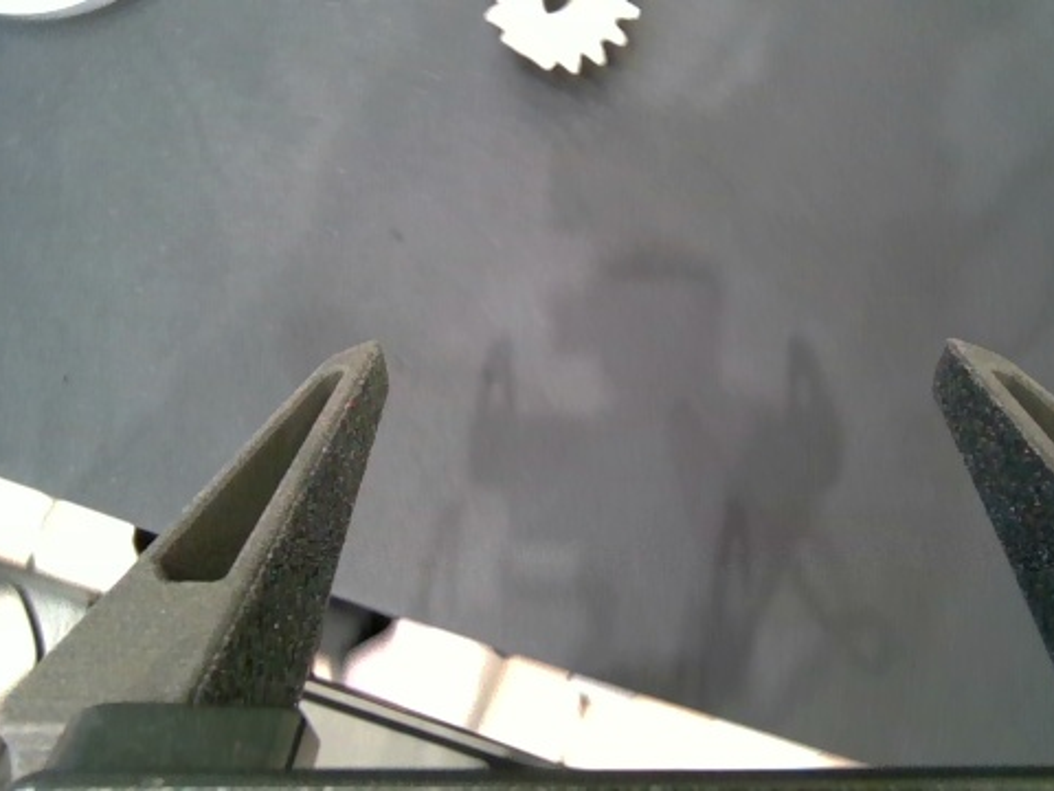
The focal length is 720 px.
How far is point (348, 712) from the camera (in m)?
0.322
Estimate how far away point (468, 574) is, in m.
0.272
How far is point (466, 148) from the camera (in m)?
0.243
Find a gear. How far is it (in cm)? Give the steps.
Location: (558, 36)
Edges: (501, 37), (624, 37)
Size in the image = 624 - 501 = 123 px
True size ≈ 3.9 cm
Distance from the camera = focal length × true size / size in the image = 720 × 3.9 / 123 = 22.8 cm
